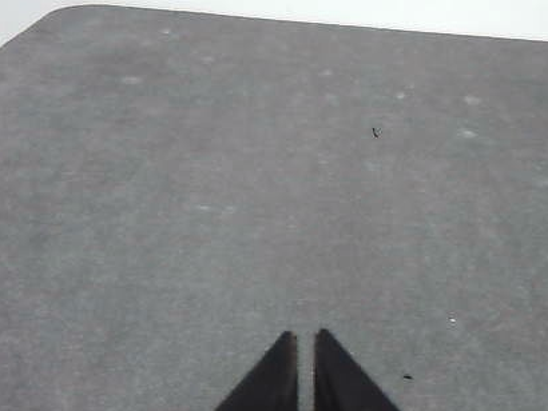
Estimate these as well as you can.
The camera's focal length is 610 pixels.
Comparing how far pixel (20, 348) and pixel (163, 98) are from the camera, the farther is pixel (163, 98).
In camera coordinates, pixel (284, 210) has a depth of 37.7 centimetres.
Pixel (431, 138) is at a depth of 47.3 centimetres.
